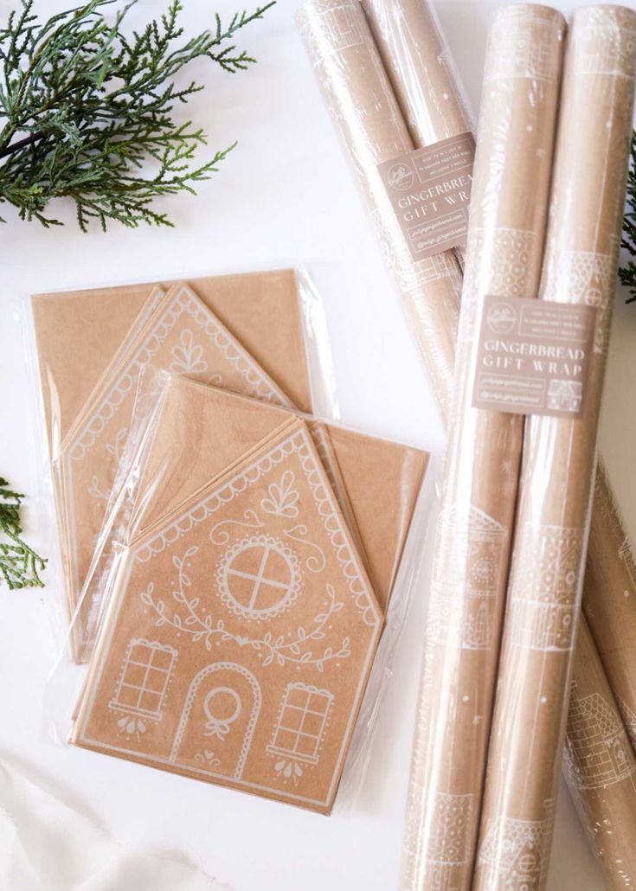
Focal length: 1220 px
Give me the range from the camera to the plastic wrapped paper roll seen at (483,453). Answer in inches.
23.5
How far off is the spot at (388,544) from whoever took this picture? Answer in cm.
68.9
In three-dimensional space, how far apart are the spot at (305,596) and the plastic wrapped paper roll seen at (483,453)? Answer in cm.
14.5
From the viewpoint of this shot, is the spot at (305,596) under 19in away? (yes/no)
no
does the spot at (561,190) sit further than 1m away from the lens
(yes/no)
no
